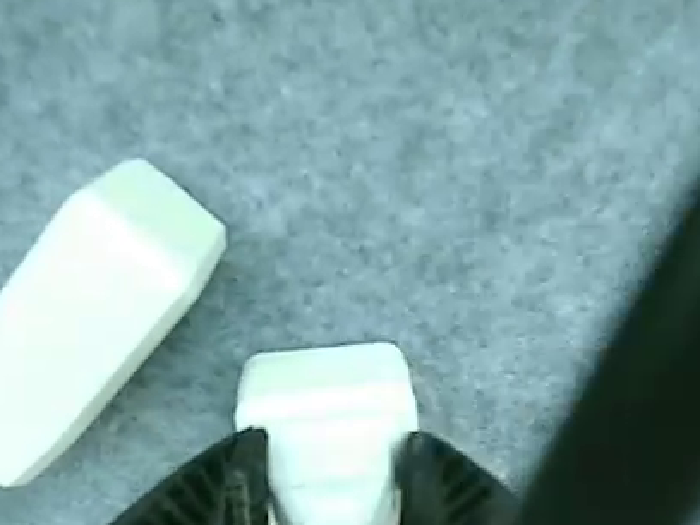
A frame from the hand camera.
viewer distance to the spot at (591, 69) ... 12.1 cm
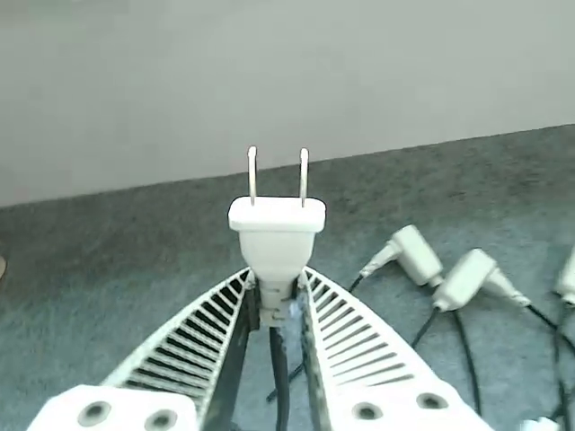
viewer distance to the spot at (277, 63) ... 34.7 cm
